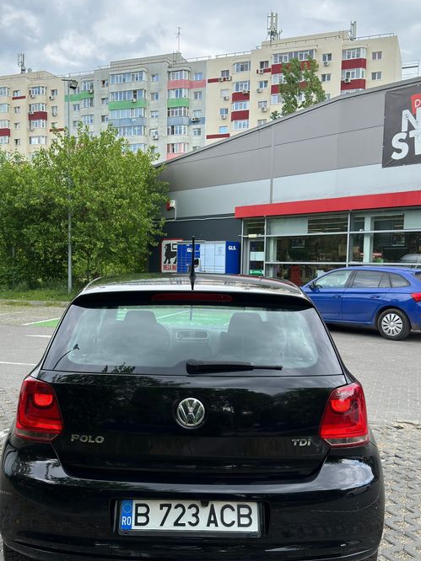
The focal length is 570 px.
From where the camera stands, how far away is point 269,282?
323 centimetres

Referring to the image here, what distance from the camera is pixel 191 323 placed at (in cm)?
282

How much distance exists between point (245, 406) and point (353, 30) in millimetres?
71486

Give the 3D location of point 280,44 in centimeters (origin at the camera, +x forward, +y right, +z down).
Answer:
(6618, 792, -2698)

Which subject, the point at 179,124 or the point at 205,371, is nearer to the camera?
the point at 205,371

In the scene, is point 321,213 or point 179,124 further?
point 179,124

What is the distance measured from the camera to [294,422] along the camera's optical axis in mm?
2401

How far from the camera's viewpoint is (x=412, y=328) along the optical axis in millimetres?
11999

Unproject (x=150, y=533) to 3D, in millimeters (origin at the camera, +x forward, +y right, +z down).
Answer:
(2265, -243, 1025)

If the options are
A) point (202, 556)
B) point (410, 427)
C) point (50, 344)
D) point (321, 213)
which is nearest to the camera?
point (202, 556)

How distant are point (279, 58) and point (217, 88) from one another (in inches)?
328

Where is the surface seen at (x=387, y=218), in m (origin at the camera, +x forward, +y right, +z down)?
(17.61, 5.35, -1.87)

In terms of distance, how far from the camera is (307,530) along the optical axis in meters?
2.33

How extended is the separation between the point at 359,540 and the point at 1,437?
385 centimetres

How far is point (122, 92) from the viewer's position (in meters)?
72.1

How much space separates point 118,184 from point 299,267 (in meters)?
9.04

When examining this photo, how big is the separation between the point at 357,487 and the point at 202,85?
7390 cm

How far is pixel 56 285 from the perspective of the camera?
26.2 metres

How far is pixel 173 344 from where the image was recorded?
264 centimetres

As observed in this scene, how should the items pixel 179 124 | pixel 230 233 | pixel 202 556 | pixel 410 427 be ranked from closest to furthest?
pixel 202 556 < pixel 410 427 < pixel 230 233 < pixel 179 124

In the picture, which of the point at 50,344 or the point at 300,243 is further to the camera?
the point at 300,243

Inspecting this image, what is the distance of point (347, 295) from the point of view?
12968 mm

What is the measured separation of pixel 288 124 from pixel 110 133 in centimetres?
955
